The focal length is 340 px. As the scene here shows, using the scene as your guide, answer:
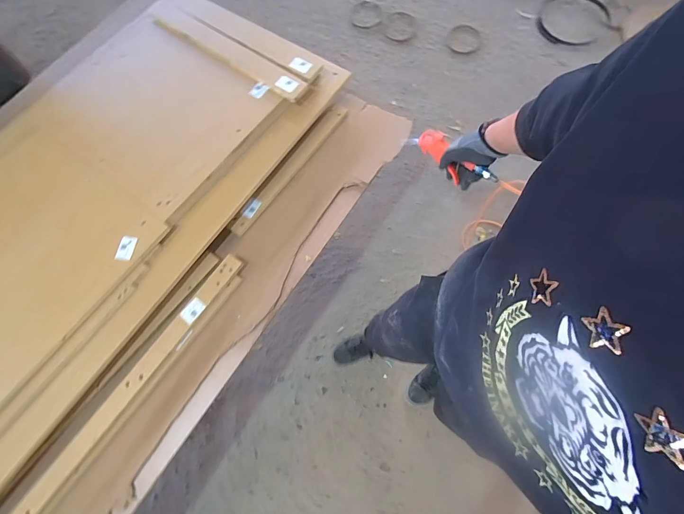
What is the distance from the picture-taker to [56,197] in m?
0.94

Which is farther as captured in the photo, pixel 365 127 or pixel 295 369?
pixel 295 369

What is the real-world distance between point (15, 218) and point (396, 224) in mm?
1312

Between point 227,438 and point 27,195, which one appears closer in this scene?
point 27,195

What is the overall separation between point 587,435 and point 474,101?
6.220 ft

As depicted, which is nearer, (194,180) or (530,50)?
(194,180)

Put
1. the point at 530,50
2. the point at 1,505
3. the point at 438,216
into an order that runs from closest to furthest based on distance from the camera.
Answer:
the point at 1,505 < the point at 438,216 < the point at 530,50

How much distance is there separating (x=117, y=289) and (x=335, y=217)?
23.88 inches

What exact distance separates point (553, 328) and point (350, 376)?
1.25 metres

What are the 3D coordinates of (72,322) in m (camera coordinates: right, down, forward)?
(-0.680, 0.165, 0.865)

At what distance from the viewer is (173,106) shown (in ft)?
3.52

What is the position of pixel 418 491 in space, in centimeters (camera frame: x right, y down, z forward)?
(27.9, 85.5, 125.4)

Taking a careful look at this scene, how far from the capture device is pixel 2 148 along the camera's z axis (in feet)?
3.29

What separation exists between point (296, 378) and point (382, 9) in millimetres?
2117

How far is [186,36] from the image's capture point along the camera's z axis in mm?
1108

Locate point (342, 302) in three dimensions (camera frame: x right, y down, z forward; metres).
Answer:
(0.003, 0.201, 1.507)

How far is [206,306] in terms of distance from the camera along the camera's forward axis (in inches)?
36.11

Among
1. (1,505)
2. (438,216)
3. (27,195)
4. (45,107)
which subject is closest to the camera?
(1,505)

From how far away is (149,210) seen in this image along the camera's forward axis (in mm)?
925

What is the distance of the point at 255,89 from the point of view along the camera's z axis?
1046 mm

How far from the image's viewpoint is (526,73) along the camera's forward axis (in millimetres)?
1879

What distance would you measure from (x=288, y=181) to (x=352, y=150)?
0.22 m

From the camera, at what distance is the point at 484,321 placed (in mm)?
370
